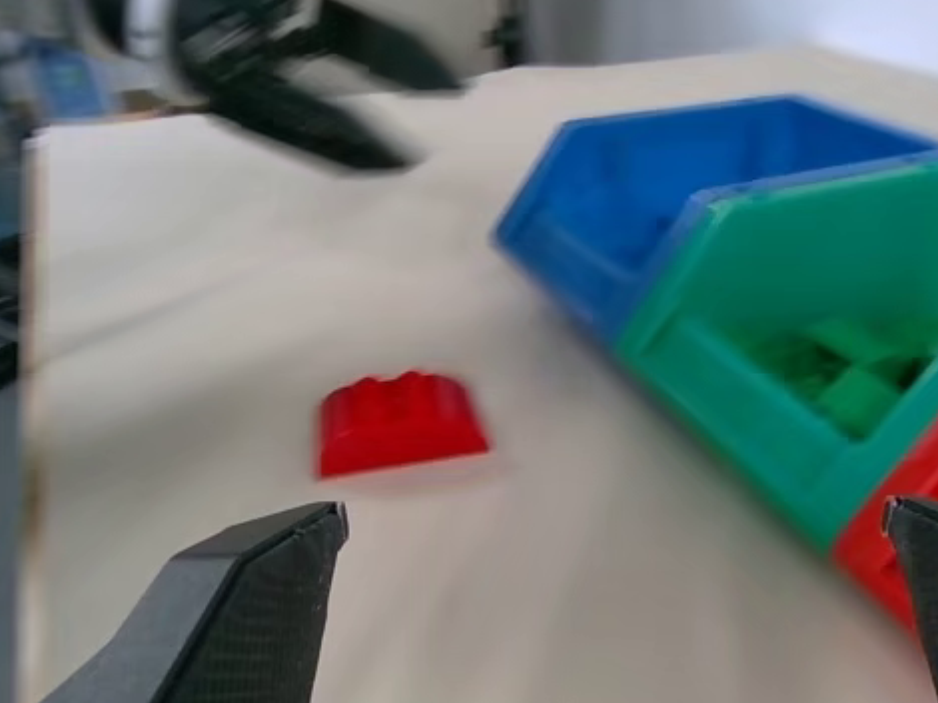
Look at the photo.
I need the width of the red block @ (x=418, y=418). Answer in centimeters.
3.3
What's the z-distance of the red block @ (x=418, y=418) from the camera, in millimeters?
277
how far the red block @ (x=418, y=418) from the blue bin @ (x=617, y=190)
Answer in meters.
0.172
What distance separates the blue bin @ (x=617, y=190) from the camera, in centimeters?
38.0
